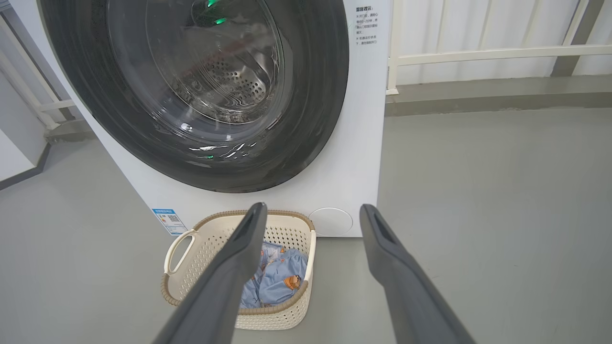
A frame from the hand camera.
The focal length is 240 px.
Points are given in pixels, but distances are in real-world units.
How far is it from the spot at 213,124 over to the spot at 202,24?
approx 7.0 in

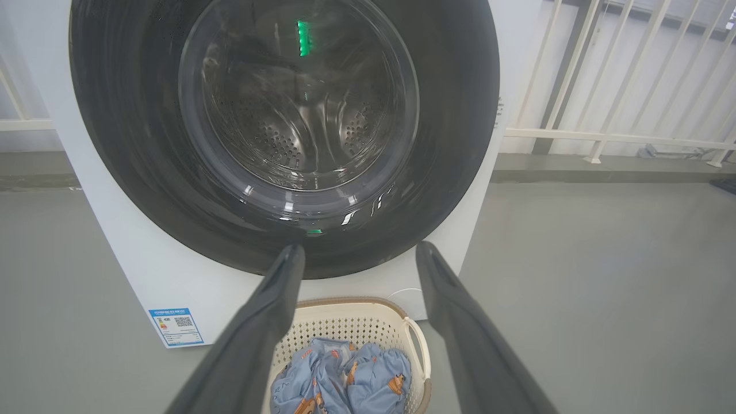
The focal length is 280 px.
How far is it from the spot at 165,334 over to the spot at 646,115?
approx 77.4 in

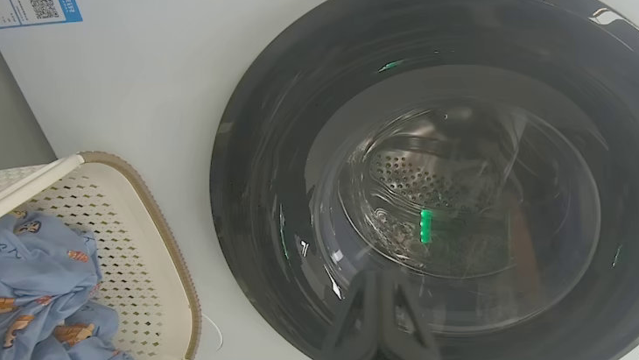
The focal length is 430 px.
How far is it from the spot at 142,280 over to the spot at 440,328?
approx 14.2 in

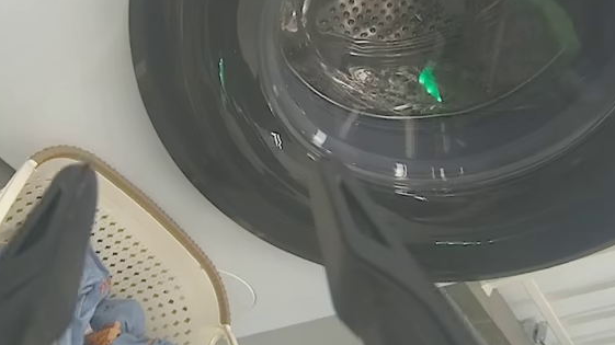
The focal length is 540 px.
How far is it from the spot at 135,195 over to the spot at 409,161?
approx 10.5 in

